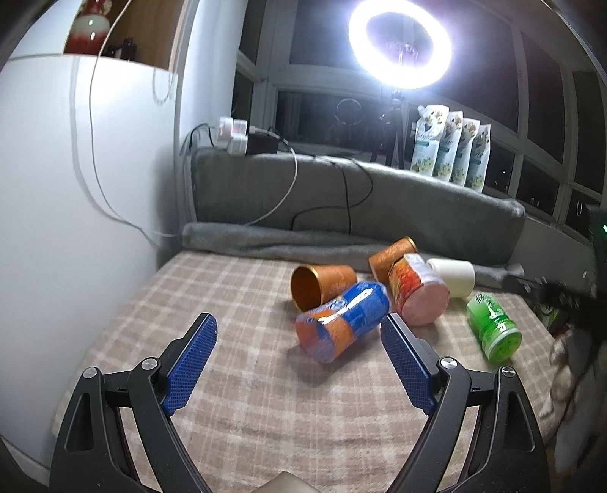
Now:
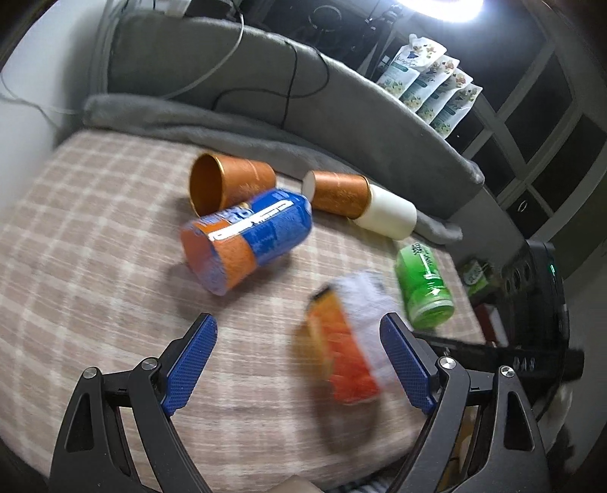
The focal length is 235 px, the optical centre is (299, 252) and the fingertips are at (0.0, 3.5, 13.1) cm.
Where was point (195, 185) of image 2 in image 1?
[296, 290]
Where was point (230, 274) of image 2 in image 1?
[335, 347]
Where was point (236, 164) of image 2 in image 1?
[325, 270]
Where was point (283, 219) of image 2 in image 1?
[367, 302]
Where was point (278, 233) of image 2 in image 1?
[366, 312]
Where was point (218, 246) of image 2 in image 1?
[326, 325]
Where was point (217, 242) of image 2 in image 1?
[325, 323]
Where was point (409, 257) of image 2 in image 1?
[475, 307]
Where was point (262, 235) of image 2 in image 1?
[355, 315]
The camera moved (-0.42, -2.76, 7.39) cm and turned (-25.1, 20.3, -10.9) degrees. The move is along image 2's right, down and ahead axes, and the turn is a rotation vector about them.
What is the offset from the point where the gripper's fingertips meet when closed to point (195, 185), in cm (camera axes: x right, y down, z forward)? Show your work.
Same point in image 1: (296, 290)
Lens distortion: too large to triangulate
Depth ≈ 22.4 cm
Right of the camera ≈ -11.0 cm
Down from the camera ≈ -7.1 cm
From the fingertips = (right, down, depth) - fingertips = (-11.0, -7.1, 22.4) - (0.0, 3.5, 13.1) = (-11.0, -10.6, 9.3) cm
Between the fingers? no
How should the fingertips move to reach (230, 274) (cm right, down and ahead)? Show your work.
Same point in image 1: (335, 347)
Lens distortion: too large to triangulate
Depth ≈ 15.5 cm
Right of the camera ≈ -4.7 cm
Down from the camera ≈ 1.5 cm
From the fingertips = (right, down, depth) - fingertips = (-4.7, 1.5, 15.5) - (0.0, 3.5, 13.1) = (-4.7, -2.0, 2.4) cm
Between the fingers? no
